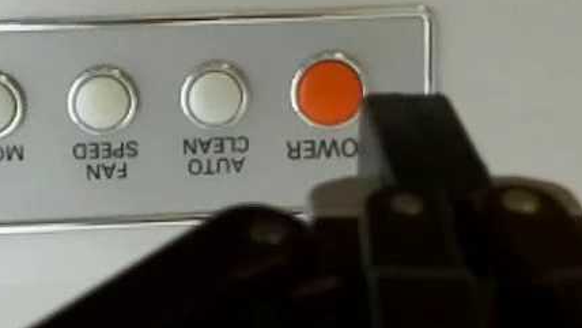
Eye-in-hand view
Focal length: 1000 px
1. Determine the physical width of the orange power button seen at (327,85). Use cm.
roughly 1.6 cm
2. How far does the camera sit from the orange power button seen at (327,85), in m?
roughly 0.233 m
